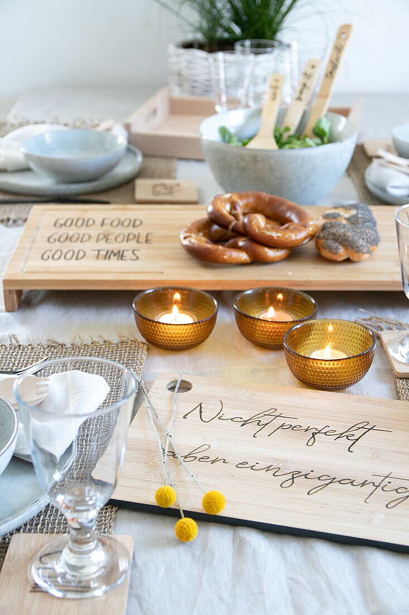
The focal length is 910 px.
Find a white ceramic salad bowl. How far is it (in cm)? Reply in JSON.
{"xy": [277, 164], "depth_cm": 130.1}
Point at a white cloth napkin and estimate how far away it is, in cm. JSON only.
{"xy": [65, 403], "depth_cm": 91.6}
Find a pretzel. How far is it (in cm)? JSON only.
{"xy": [263, 218], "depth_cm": 119.7}
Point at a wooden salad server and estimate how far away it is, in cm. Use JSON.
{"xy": [328, 77], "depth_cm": 140.4}
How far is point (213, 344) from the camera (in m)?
1.117
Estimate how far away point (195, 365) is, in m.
1.076
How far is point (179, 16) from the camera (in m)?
2.153
